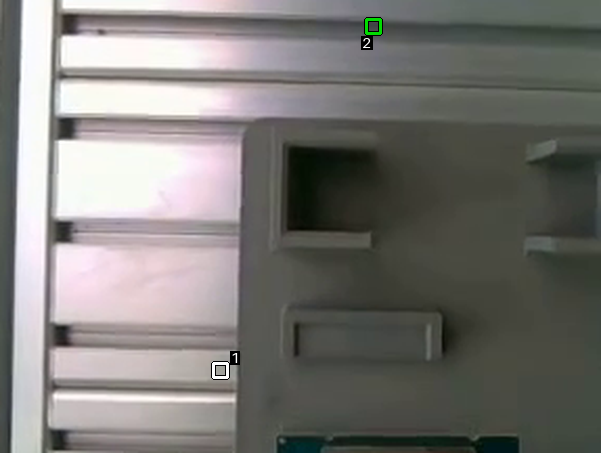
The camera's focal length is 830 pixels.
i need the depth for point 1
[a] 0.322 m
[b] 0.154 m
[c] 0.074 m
a
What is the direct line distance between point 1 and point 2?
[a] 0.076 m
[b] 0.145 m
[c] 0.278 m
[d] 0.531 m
b
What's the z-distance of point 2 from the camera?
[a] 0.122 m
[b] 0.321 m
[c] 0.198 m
b
